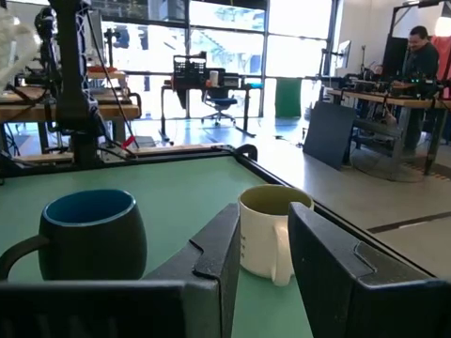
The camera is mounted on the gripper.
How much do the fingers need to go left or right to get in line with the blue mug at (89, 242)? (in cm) 13.7 centimeters to the left
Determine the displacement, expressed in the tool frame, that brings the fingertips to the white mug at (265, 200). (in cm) 2.1 centimeters to the right, then 12.8 centimeters down, then 27.7 centimeters forward
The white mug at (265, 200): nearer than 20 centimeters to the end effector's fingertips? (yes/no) No
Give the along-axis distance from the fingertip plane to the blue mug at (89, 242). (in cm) ~11.9 centimeters
